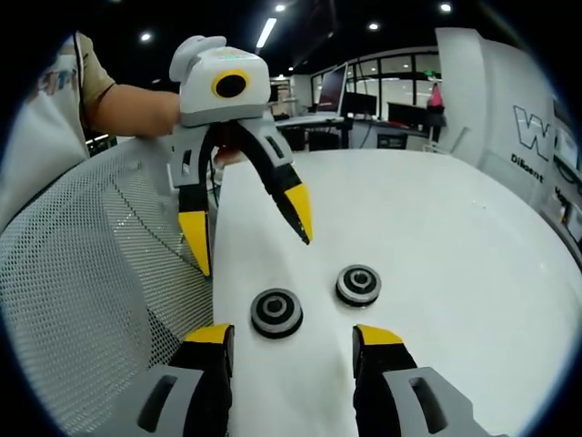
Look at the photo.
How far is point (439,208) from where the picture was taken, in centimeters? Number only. 29.5
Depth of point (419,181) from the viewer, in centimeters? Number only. 40.3
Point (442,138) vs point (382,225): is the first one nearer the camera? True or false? False.
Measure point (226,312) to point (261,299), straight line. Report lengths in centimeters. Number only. 4.1
